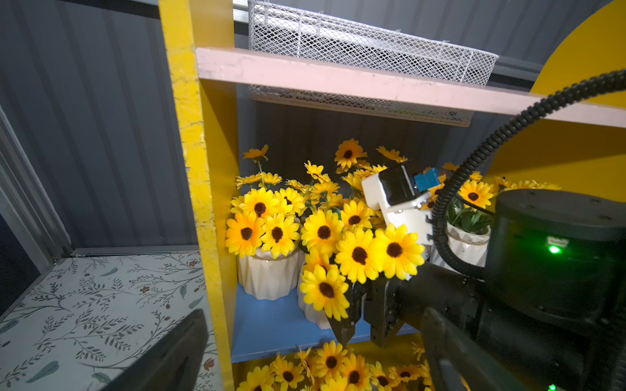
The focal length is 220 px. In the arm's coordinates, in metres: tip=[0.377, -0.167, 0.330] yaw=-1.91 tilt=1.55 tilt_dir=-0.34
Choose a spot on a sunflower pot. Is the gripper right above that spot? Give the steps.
Sunflower pot: pixel (468, 245)
Spot straight below the gripper: below the picture
Offset right in the picture ~ 0.257 m
Offset up in the picture ~ 0.203 m
Picture right, in the arm's axes = (cos(yaw), sin(yaw)) = (cos(-1.91), sin(-1.91)) = (-0.333, -0.943)
Picture up, in the arm's axes = (-sin(yaw), cos(yaw)) = (0.943, -0.333)
Move = offset right * picture right + offset up * picture up = 0.257 * (-0.333, -0.943) + 0.203 * (0.943, -0.333) = (0.106, -0.310) m
Goal = tip + move = (0.377, -0.167) + (0.106, -0.310) = (0.483, -0.477) m
Length of the move = sqrt(0.106**2 + (-0.310)**2) = 0.328 m
Lined up (within 0.02 m)? 0.328 >= 0.02, so no
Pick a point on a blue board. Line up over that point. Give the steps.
Blue board: pixel (272, 326)
Spot straight below the gripper: below the picture
Offset right in the picture ~ -0.023 m
Offset up in the picture ~ 0.101 m
Picture right, in the arm's axes = (cos(yaw), sin(yaw)) = (cos(-1.91), sin(-1.91)) = (-0.333, -0.943)
Picture up, in the arm's axes = (-sin(yaw), cos(yaw)) = (0.943, -0.333)
Move = offset right * picture right + offset up * picture up = -0.023 * (-0.333, -0.943) + 0.101 * (0.943, -0.333) = (0.103, -0.012) m
Goal = tip + move = (0.377, -0.167) + (0.103, -0.012) = (0.480, -0.179) m
Length of the move = sqrt(0.103**2 + (-0.012)**2) = 0.104 m
Already lined up (within 0.02 m)? 0.104 >= 0.02, so no
